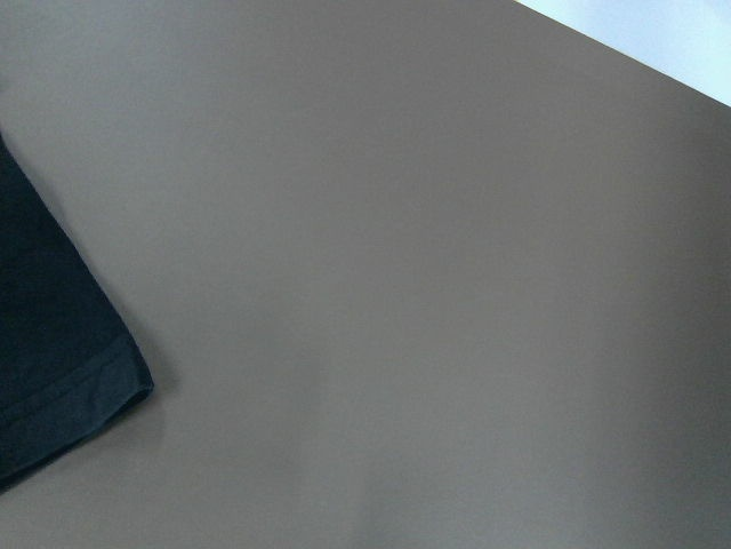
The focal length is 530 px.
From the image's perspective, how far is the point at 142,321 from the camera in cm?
22.9

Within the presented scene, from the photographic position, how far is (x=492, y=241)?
0.962 feet

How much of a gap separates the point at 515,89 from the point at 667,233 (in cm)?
13.2

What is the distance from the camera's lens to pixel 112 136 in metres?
0.254

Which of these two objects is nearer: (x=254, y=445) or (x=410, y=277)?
(x=254, y=445)

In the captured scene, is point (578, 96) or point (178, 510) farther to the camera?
point (578, 96)

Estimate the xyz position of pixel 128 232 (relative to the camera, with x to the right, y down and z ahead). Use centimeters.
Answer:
(-10.9, -1.8, 24.0)

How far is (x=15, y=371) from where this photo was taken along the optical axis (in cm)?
20.5

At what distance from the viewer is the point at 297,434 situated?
23.0cm

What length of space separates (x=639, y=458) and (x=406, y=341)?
0.447 ft

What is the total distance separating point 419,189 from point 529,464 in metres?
0.152

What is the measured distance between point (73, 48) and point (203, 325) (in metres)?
0.158

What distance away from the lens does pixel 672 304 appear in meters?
0.313

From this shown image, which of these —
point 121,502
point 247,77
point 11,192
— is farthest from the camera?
point 247,77

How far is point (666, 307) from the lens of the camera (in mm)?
312

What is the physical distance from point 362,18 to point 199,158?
14.1 centimetres

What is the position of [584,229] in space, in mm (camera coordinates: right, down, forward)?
(129, -26, 315)

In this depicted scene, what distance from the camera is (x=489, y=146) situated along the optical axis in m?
0.316

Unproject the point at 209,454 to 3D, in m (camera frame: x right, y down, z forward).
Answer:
(-0.065, 0.075, 0.218)

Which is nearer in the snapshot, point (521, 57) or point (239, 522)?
point (239, 522)

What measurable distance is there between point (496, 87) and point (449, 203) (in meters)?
0.095

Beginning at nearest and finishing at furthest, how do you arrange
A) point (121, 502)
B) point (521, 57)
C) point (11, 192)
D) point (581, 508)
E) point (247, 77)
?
point (121, 502)
point (11, 192)
point (581, 508)
point (247, 77)
point (521, 57)

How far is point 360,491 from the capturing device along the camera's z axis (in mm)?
228
